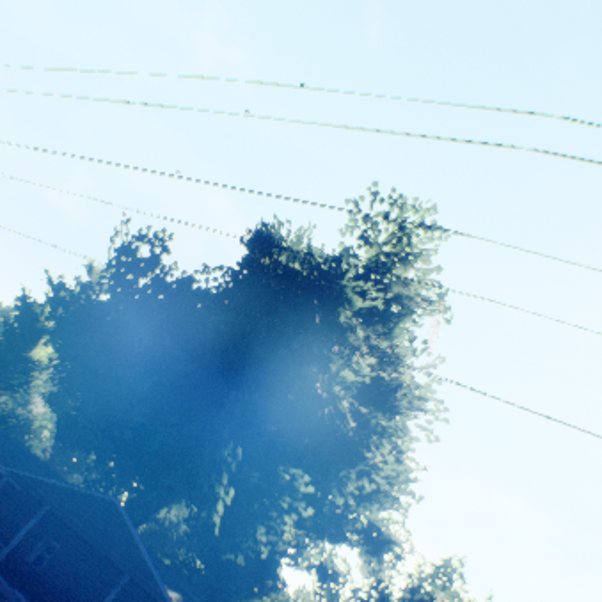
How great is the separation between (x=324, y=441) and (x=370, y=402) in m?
4.16

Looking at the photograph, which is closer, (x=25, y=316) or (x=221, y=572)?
(x=221, y=572)

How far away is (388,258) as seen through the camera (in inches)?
1353

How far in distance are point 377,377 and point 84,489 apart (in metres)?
22.6

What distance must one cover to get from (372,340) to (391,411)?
11134 mm

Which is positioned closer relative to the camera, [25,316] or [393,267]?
[393,267]

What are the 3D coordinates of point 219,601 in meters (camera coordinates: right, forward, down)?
(-5.19, 33.78, 19.02)

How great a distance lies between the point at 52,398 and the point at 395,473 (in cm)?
5133

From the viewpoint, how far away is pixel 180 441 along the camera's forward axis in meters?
33.8

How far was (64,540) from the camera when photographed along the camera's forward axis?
28.2 m

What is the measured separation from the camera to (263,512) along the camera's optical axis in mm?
32603

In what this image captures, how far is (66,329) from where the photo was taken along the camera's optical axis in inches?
1555

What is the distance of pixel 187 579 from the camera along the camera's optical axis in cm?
3597

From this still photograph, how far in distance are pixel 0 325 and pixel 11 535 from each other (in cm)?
4189

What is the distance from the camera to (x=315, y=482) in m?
40.6

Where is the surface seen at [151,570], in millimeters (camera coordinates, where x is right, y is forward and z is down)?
(-6745, 23942, 12228)

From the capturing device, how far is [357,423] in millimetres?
36709

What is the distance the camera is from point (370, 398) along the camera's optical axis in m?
41.3

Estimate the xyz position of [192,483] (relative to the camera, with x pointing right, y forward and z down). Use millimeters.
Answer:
(-6093, 30300, 10282)

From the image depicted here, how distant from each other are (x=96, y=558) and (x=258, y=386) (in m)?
12.7

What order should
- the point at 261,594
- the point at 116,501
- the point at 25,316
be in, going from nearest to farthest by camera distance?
the point at 116,501 < the point at 261,594 < the point at 25,316

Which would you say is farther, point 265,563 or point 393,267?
point 265,563

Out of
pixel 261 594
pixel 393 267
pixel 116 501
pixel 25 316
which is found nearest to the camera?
pixel 116 501
